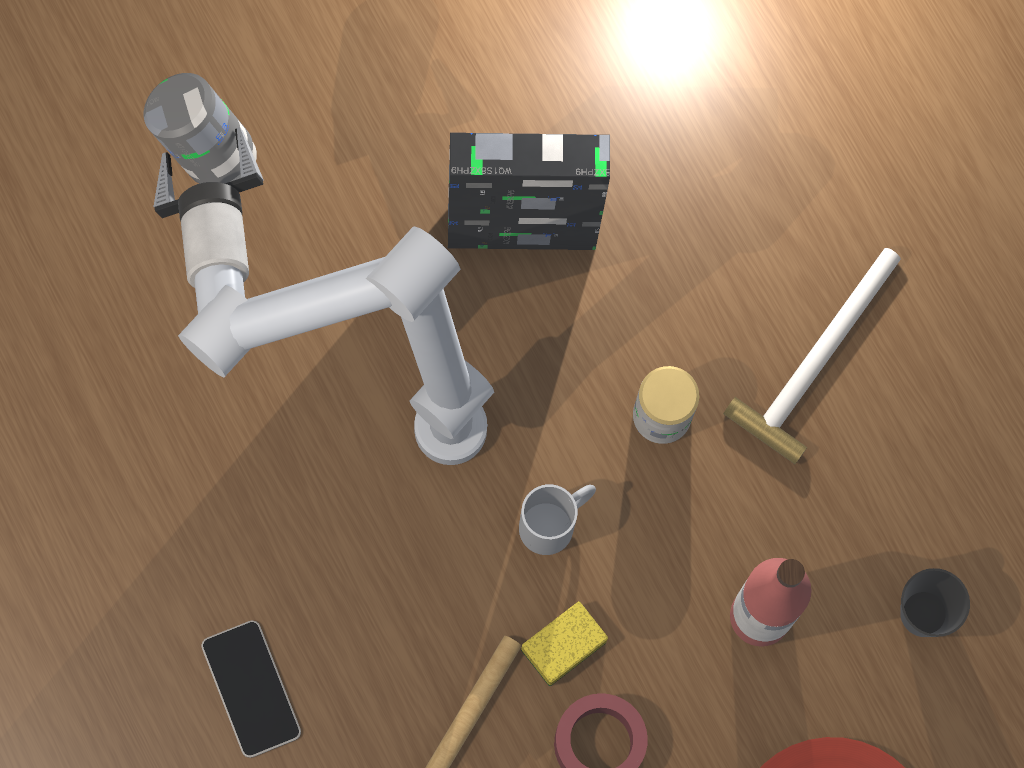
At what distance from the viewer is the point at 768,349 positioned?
351.1cm

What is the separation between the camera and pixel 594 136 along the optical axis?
3265mm

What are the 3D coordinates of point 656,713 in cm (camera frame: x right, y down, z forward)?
(17.7, 40.4, 339.2)

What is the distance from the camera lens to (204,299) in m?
3.03

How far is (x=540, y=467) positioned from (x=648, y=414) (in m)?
0.17

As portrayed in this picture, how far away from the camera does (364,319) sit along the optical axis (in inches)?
137.97

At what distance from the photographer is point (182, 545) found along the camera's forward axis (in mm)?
3426

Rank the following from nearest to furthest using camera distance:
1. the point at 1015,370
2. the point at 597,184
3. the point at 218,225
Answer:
the point at 218,225 → the point at 597,184 → the point at 1015,370

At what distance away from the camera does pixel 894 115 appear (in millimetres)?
3594

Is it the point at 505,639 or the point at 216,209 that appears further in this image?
the point at 505,639

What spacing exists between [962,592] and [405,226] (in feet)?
2.75

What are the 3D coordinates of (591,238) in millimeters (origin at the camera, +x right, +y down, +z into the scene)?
(100, -183, 3487)

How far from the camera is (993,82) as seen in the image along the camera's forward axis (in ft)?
11.84

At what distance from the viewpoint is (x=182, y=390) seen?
136.78 inches

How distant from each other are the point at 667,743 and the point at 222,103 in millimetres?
951

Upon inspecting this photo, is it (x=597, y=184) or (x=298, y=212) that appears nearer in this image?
(x=597, y=184)

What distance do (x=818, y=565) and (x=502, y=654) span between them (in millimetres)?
412
